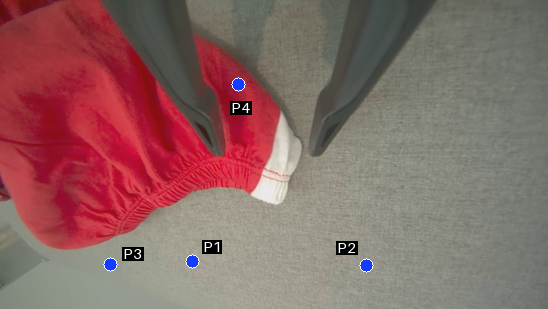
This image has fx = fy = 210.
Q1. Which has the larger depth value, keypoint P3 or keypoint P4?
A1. keypoint P3

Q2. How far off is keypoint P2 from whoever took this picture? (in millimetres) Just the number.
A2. 149

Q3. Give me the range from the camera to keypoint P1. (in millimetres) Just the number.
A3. 210

